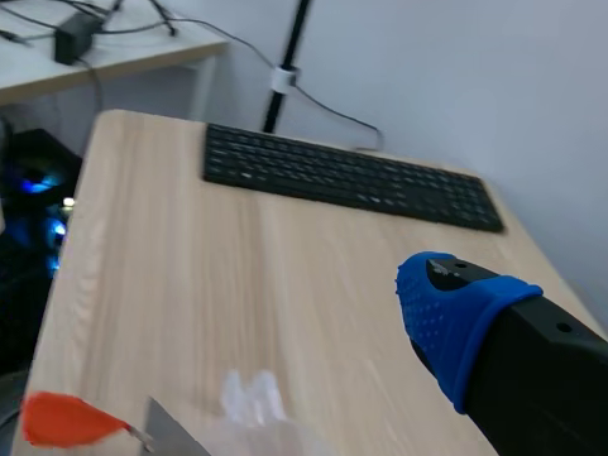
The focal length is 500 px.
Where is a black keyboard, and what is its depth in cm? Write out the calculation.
Position in the image: (349, 177)
Endpoints: (205, 152), (494, 205)
Size in pixels = √((494 - 205)² + (205 - 152)²) = 294 px
Real size ≈ 40.8 cm
Distance = focal length · real size / size in pixels = 500 · 40.8 / 294 = 69.4 cm
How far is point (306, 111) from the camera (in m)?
0.929
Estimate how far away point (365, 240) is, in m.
0.584
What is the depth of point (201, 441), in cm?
35.6
